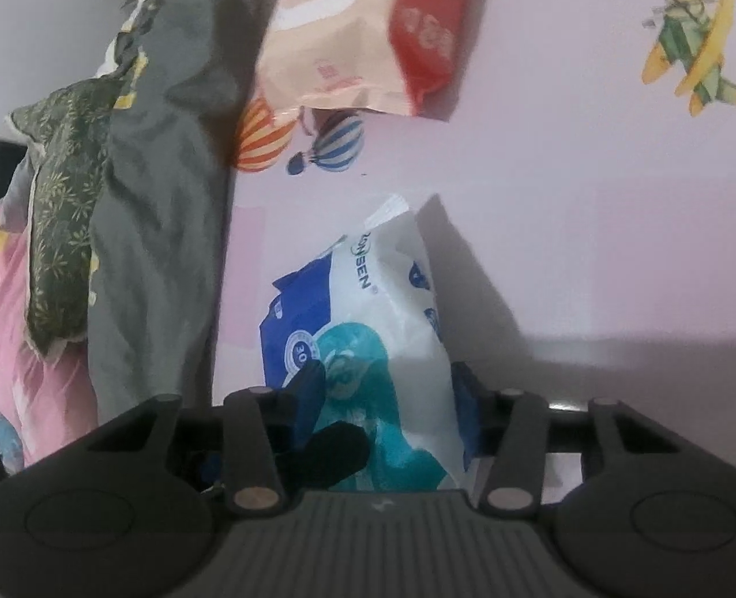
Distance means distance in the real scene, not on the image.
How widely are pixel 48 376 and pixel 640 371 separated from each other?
56.6 cm

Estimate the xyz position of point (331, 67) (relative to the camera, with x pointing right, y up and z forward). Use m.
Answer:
(-0.018, 0.108, 0.182)

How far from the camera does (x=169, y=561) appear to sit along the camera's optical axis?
44mm

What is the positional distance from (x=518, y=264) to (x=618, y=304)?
4.3 cm

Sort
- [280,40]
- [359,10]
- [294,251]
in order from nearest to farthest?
[359,10] < [280,40] < [294,251]

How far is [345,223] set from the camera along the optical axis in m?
0.227

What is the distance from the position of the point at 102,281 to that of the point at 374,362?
0.268 m

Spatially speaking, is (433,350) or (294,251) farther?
(294,251)

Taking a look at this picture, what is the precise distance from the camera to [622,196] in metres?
0.134

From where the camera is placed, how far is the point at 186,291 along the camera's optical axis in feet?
0.932

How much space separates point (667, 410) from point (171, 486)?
0.148m

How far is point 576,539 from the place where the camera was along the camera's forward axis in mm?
47

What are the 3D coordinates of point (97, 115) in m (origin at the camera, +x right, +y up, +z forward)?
(-0.388, 0.254, 0.483)

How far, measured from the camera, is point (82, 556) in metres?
0.040

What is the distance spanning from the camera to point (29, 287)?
15.66 inches

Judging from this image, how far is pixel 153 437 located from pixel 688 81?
0.195 meters

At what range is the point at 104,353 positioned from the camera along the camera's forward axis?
0.297 m

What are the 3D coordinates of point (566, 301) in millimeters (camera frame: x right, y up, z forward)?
(74, -1, 149)

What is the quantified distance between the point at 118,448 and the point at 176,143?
256mm

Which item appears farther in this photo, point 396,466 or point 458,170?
point 458,170

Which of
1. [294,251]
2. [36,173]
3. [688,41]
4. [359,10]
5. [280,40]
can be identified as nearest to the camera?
[688,41]

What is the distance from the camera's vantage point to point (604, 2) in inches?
5.14
